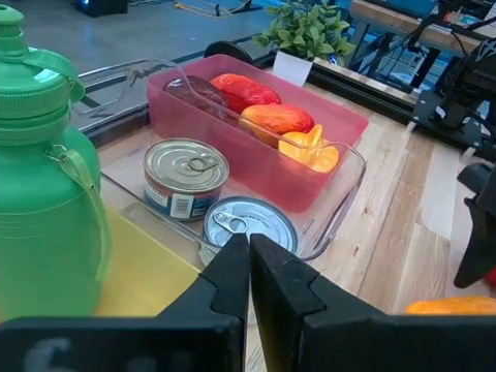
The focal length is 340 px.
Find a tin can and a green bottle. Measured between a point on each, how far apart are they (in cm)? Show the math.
Tin can: at (185, 165), depth ≈ 34.0 cm
Green bottle: at (20, 168), depth ≈ 15.3 cm
Difference across the image ≈ 5.8 cm
Depth difference = 34.0 - 15.3 = 18.7 cm
Distance = sqrt(difference across the image^2 + depth difference^2) = sqrt(5.8^2 + 18.7^2) = 19.6 cm
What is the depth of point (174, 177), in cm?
32.2
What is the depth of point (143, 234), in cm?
23.4
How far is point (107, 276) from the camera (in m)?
0.279
